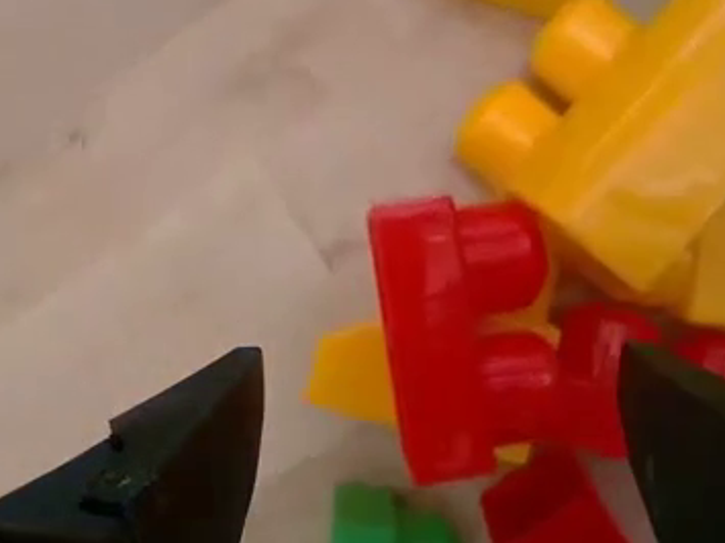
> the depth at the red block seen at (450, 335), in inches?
about 5.7 in
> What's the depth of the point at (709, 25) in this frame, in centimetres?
about 13.9 cm
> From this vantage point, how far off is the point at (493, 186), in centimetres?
about 20.3 cm
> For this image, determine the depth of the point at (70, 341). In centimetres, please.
about 22.1 cm
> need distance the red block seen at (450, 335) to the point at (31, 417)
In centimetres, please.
about 15.9 cm
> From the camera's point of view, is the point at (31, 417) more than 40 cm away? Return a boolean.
false
